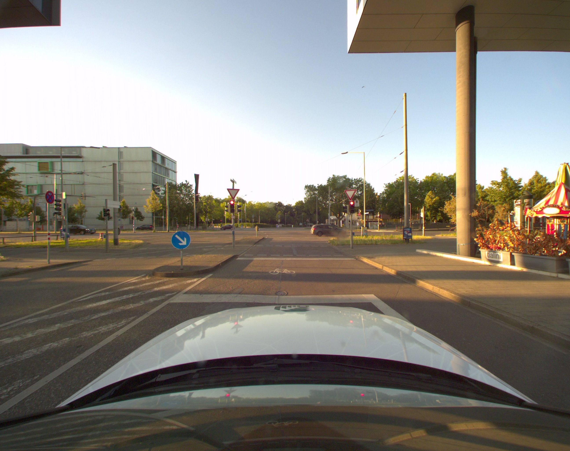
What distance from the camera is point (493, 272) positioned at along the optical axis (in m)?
6.13

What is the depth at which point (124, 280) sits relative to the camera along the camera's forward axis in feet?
20.8

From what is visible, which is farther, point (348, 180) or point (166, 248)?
point (348, 180)

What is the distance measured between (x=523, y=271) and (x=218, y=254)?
11.2 m

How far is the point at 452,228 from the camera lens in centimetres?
1059

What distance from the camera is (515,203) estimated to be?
81.6ft

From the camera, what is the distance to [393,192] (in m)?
64.9

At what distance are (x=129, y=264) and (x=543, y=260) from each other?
1426cm

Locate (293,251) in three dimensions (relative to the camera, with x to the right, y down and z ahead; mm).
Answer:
(241, 1614, 12985)

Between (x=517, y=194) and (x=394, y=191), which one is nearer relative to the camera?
(x=517, y=194)

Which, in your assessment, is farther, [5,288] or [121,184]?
[121,184]

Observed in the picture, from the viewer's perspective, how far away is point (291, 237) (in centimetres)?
2540

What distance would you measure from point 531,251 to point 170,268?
1109 centimetres

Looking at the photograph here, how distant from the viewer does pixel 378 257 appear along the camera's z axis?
9.61 meters

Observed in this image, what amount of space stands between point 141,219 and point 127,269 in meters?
67.4

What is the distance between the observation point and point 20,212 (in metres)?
37.1

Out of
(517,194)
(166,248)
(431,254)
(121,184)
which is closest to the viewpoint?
(431,254)

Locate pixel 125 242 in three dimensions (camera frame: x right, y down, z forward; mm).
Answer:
(-15087, 1615, 19659)

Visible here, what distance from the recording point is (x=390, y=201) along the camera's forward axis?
62.4 meters

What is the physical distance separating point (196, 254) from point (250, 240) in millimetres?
8275

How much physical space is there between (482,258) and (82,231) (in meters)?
46.7

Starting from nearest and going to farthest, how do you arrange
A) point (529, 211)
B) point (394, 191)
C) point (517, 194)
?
point (529, 211) → point (517, 194) → point (394, 191)

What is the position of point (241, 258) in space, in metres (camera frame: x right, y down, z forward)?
(-2.22, 1.59, 10.02)
